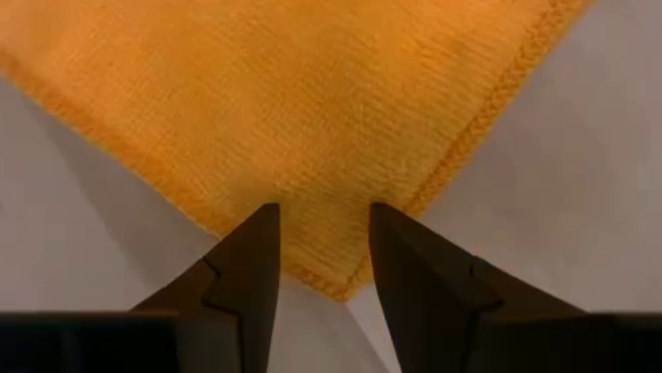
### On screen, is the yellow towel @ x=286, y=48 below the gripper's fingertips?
no

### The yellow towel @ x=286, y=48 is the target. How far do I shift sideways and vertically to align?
left 0.012m / up 0.040m

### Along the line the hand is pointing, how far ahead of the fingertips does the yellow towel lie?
~0.018m

